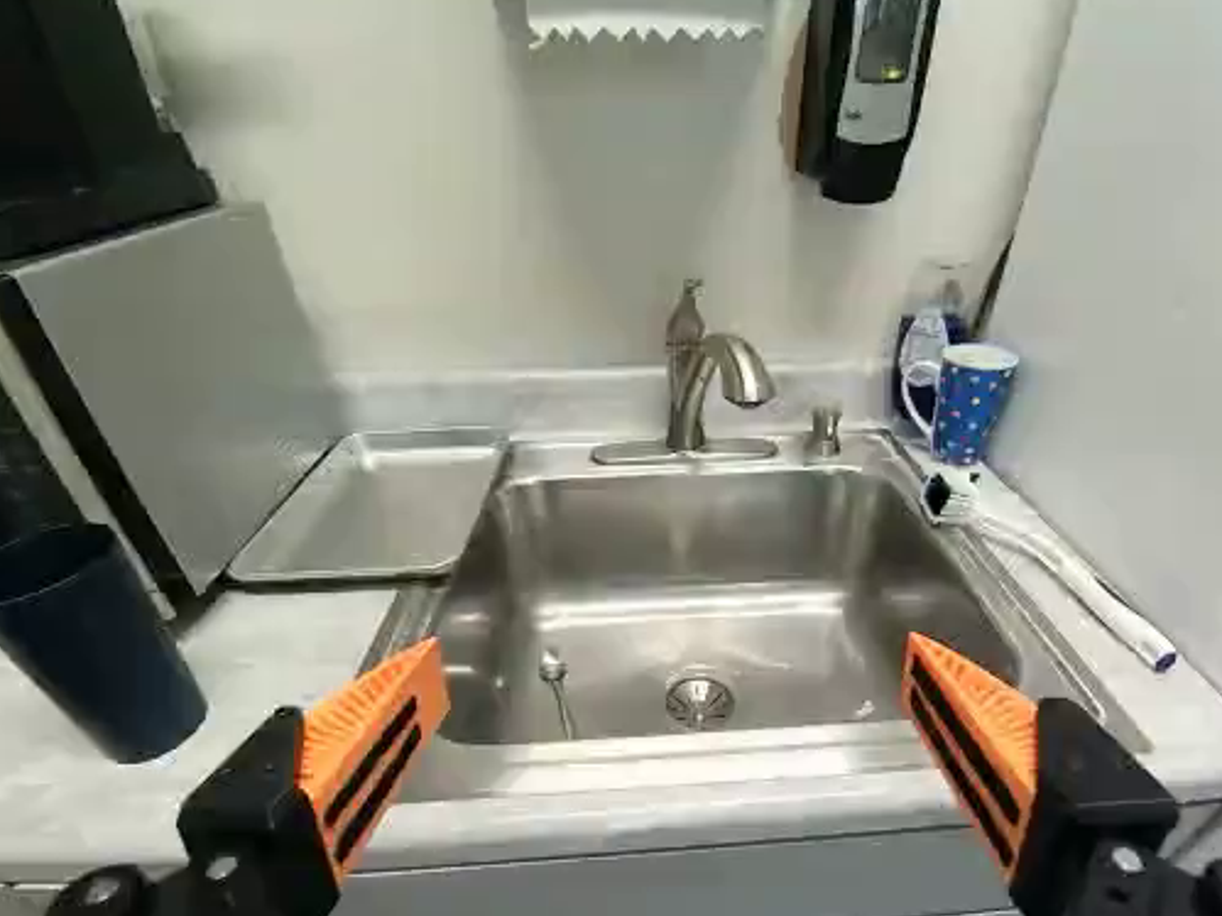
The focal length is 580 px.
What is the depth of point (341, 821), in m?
0.127
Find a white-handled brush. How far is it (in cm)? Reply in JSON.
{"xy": [1056, 562], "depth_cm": 60.4}
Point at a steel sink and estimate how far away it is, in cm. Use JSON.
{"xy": [721, 620], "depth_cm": 84.3}
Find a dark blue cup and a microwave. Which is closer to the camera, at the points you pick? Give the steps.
Dark blue cup: at (86, 640), depth ~ 37.9 cm
Microwave: at (184, 373), depth ~ 53.3 cm
Depths: 37.9 < 53.3
Closer to the camera: dark blue cup
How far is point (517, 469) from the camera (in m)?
0.802
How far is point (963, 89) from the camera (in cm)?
69.0
